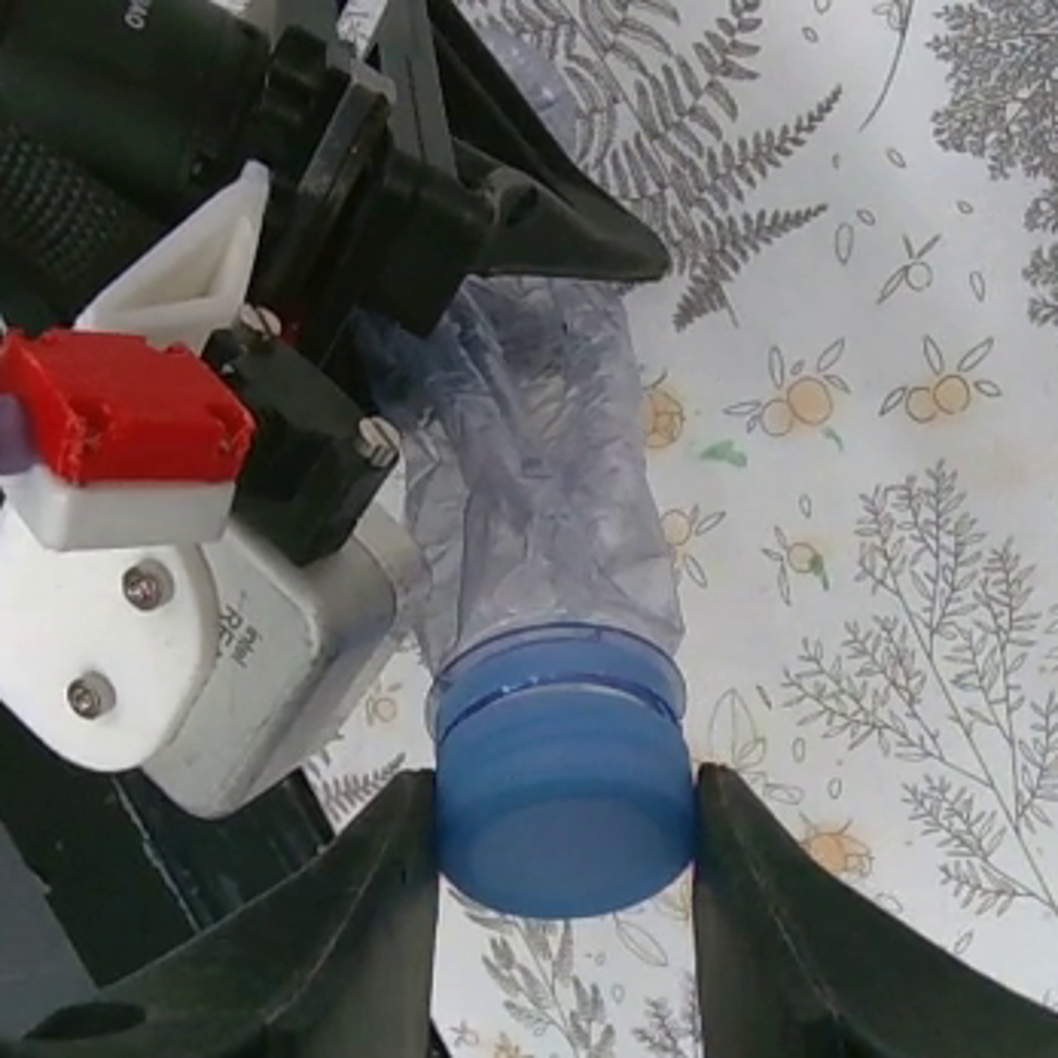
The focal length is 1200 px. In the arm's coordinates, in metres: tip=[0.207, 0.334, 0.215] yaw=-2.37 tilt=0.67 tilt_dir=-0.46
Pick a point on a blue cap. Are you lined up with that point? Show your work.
Blue cap: pixel (559, 794)
Spot straight below the gripper: (569, 795)
Error right in the picture ≈ 0.003 m
Error up in the picture ≈ 0.006 m
Picture right, in the arm's axes = (cos(yaw), sin(yaw)) = (cos(-2.37), sin(-2.37)) = (-0.717, -0.697)
Picture up, in the arm's axes = (-sin(yaw), cos(yaw)) = (0.697, -0.717)
Move = error right × picture right + error up × picture up = 0.003 × (-0.717, -0.697) + 0.006 × (0.697, -0.717) = (0.002, -0.006) m
New position = tip + move = (0.207, 0.334) + (0.002, -0.006) = (0.209, 0.328) m
Distance to move = √(0.002² + (-0.006)²) = 0.006 m
Lined up (within 0.02 m)? 0.006 < 0.02, so yes
